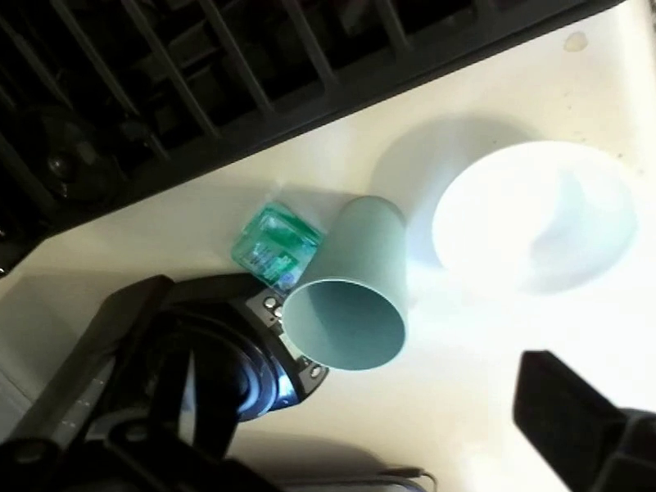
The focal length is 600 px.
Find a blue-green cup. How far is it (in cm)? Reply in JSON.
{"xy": [346, 301], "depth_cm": 49.0}
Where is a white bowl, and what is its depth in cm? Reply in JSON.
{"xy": [536, 211], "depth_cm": 44.9}
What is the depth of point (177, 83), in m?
0.462
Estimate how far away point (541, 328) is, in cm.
52.3
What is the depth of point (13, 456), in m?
0.105
